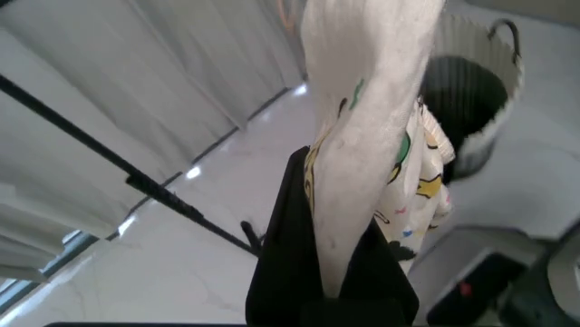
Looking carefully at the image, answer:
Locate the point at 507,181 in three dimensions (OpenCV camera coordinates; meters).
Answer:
(0.808, 0.056, 1.081)

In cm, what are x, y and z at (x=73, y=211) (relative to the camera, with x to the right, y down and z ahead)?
(-105.2, 22.0, 141.3)

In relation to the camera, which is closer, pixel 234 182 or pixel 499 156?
pixel 499 156

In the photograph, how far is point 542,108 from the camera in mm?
1173

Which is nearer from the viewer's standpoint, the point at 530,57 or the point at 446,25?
the point at 446,25

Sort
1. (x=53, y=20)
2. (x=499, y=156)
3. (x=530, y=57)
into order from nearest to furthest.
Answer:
(x=53, y=20) < (x=499, y=156) < (x=530, y=57)

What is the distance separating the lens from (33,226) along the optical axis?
1410 mm

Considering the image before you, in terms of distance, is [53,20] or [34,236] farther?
[34,236]

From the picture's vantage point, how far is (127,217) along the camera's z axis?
5.358ft

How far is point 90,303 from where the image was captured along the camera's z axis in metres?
1.435

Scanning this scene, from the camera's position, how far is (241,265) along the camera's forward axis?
1277 millimetres

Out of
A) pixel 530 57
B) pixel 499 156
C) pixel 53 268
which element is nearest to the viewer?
pixel 499 156

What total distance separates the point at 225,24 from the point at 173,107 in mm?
474

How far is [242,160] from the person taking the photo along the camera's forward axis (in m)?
1.587

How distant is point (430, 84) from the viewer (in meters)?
1.198

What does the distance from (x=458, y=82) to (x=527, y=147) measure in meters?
0.361

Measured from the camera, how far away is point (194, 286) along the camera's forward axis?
1.302 m

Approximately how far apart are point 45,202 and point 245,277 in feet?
3.156

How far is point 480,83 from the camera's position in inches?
40.90

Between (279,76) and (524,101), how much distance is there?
1.157 meters

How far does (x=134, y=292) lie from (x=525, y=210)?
1.668 m

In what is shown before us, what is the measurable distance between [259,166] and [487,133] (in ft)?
3.321

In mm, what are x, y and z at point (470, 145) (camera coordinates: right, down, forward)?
(513, -57, 825)
